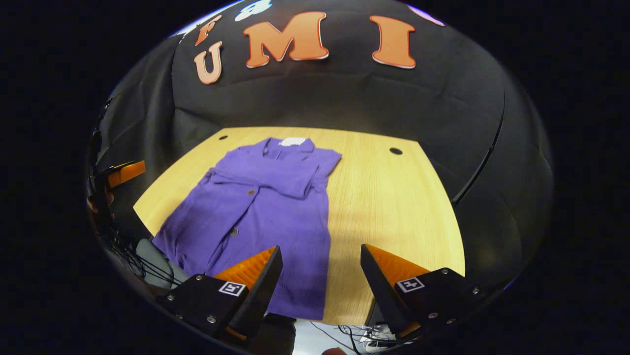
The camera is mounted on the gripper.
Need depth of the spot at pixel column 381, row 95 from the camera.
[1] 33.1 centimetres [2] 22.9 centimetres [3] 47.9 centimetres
3
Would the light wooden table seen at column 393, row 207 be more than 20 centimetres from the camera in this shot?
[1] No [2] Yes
2
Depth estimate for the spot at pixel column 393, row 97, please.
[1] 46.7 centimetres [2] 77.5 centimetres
1
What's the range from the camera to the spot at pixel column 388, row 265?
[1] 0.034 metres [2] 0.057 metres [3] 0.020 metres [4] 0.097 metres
4
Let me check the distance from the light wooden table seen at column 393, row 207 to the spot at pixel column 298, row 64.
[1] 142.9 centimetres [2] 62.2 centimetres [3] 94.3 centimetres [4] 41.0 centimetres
2
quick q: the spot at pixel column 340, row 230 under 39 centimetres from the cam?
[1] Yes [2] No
1
